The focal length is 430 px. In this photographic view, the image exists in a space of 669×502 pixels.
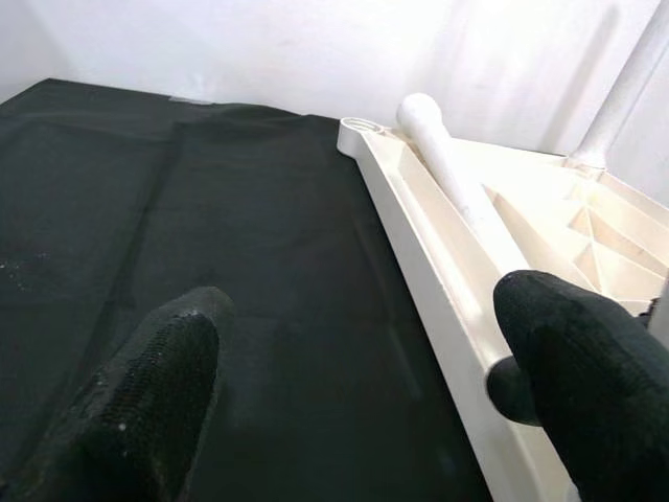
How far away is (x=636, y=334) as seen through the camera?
0.216ft

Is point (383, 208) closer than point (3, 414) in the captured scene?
No

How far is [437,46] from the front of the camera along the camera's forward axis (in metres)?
0.62

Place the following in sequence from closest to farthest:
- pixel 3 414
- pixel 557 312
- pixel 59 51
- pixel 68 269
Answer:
1. pixel 557 312
2. pixel 3 414
3. pixel 68 269
4. pixel 59 51

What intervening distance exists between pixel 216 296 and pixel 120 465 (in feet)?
0.15

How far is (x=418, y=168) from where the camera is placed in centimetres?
39.8

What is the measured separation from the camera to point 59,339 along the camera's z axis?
0.21m

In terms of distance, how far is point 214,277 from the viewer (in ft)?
0.90

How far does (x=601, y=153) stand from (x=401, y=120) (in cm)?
24.2

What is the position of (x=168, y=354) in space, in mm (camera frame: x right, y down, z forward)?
(-28, 18, 71)

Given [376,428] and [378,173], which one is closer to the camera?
[376,428]

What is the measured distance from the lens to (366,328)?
264 millimetres

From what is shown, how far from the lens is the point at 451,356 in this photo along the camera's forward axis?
0.736 feet

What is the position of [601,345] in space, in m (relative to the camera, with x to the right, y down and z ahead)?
(0.042, 0.015, 0.067)

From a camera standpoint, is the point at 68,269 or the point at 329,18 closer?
the point at 68,269

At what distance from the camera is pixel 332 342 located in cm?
24.9

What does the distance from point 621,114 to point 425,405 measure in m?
0.43

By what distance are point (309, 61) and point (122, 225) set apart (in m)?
0.40

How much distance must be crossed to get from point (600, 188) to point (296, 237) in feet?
1.16

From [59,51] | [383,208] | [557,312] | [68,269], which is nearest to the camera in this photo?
[557,312]

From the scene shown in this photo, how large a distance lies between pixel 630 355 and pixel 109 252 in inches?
11.28

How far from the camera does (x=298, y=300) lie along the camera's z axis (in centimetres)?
27.3

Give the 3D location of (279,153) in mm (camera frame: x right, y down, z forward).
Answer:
(-65, -109, 478)
